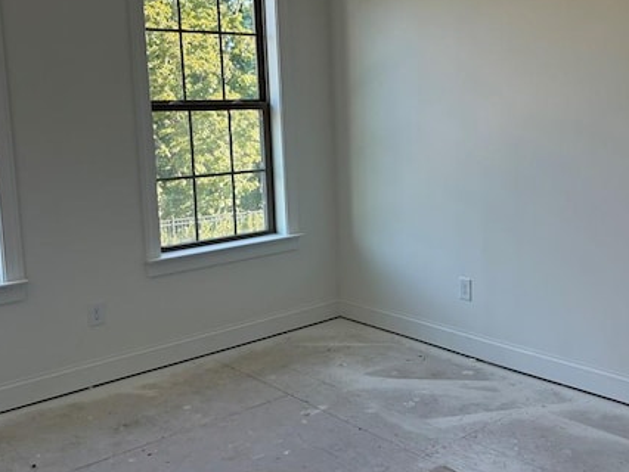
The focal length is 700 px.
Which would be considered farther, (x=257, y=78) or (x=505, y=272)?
(x=257, y=78)

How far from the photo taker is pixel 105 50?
11.5ft

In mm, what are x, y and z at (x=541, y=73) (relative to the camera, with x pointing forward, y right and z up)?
(3194, 1076, 774)

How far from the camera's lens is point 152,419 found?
10.7 ft

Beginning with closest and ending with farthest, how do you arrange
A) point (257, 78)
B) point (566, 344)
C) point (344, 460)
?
point (344, 460), point (566, 344), point (257, 78)

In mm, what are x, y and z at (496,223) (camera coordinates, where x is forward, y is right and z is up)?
(3540, 943, 64)

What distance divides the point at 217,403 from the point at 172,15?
204 centimetres

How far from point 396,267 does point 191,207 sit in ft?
4.12

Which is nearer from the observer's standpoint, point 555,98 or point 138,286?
point 555,98

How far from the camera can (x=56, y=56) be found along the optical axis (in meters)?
3.36

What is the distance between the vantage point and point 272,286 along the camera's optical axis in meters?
4.31

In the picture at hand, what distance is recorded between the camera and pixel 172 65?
12.5 ft

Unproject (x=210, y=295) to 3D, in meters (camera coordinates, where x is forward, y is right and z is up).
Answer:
(4.05, -0.59, -0.34)

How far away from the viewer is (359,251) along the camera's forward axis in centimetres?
444

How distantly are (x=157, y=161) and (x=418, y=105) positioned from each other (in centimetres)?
146

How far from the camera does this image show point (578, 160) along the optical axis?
3.11m

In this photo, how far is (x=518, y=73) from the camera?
10.8 feet

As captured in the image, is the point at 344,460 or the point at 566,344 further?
the point at 566,344

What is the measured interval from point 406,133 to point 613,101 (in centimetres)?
128

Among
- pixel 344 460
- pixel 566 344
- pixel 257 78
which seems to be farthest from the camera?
pixel 257 78

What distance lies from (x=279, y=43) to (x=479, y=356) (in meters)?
2.13

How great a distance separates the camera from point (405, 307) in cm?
417

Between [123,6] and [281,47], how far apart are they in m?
0.97
